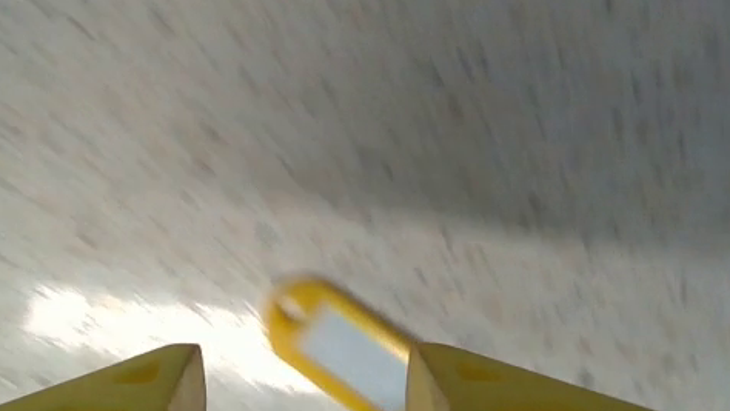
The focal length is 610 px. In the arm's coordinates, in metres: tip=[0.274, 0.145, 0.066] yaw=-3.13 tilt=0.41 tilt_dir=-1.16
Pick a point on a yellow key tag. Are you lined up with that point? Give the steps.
Yellow key tag: pixel (322, 333)
Spot straight below the gripper: (341, 273)
Error right in the picture ≈ -0.004 m
Error up in the picture ≈ -0.014 m
Picture right, in the arm's axes = (cos(yaw), sin(yaw)) = (cos(-3.13), sin(-3.13)) = (-1.000, -0.012)
Picture up, in the arm's axes = (-sin(yaw), cos(yaw)) = (0.012, -1.000)
Move = error right × picture right + error up × picture up = -0.004 × (-1.000, -0.012) + (-0.014) × (0.012, -1.000) = (0.004, 0.014) m
Goal = tip + move = (0.274, 0.145) + (0.004, 0.014) = (0.278, 0.159) m
Length of the move = √(0.004² + 0.014²) = 0.015 m
Lined up (within 0.02 m)? 0.015 < 0.02, so yes
